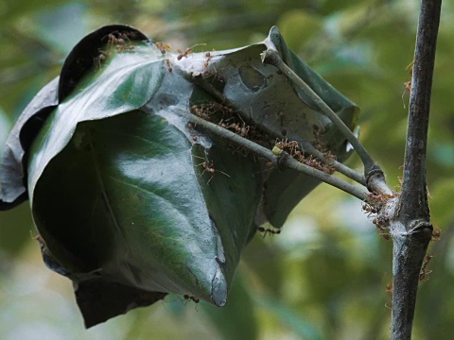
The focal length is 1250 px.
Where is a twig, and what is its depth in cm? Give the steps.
Pixel: (272, 157)
Endpoints: (176, 111), (367, 196)
Apparent size = √((367 − 176)² + (196 − 111)²) = 209 px
Physical size ≈ 8.3 cm
Depth = focal length × physical size / apparent size = 1250 × 8.3 / 209 = 49.6 cm
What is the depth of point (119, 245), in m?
0.524
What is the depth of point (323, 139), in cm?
54.0
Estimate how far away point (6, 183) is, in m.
0.551
